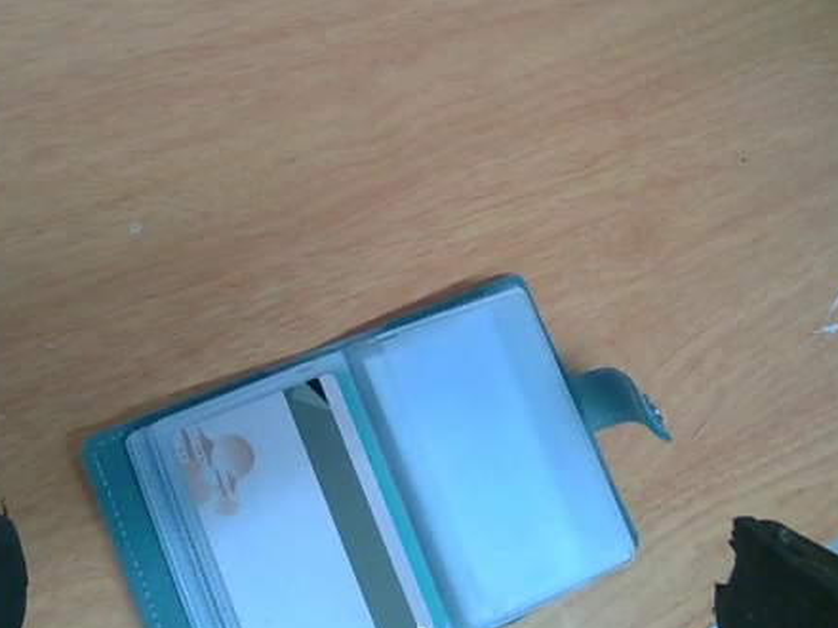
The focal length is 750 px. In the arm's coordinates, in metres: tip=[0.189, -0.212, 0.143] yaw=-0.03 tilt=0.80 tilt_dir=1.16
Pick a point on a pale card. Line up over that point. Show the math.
Pale card: at (305, 550)
Going straight down, the gripper lands at: (214, 530)
Gap right in the image ≈ 0.027 m
Gap up in the image ≈ -0.006 m
Image right, in the arm's axes = (cos(yaw), sin(yaw)) = (cos(-0.03), sin(-0.03)) = (1.000, -0.030)
Image up, in the arm's axes = (-sin(yaw), cos(yaw)) = (0.030, 1.000)
Move = gap right · image right + gap up · image up = 0.027 · (1.000, -0.030) + (-0.006) · (0.030, 1.000) = (0.027, -0.007) m
Target = tip + move = (0.189, -0.212) + (0.027, -0.007) = (0.216, -0.219) m
Distance to move = √(0.027² + (-0.007)²) = 0.028 m
Lined up before moving (within 0.02 m)? 0.028 ≥ 0.02, so no
